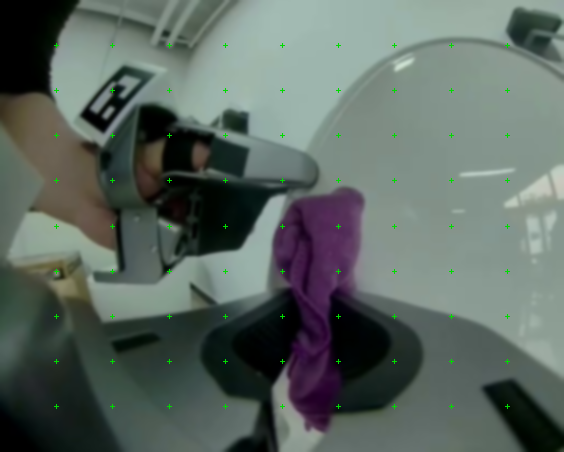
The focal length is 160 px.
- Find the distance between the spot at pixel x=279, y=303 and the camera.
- 9.0 centimeters
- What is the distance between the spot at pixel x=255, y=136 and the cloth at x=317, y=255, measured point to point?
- 65.9 centimeters
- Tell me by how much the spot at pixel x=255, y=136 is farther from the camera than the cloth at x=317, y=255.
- 52.2 centimeters
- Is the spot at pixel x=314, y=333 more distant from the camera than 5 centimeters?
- yes
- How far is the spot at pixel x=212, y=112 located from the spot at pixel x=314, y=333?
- 115.2 centimeters
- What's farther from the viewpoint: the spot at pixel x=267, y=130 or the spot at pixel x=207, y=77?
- the spot at pixel x=207, y=77
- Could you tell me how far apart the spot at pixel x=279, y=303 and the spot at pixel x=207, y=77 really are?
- 151.5 centimeters
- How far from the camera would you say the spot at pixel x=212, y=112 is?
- 84.9 centimeters
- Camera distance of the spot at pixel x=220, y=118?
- 59.4 centimeters
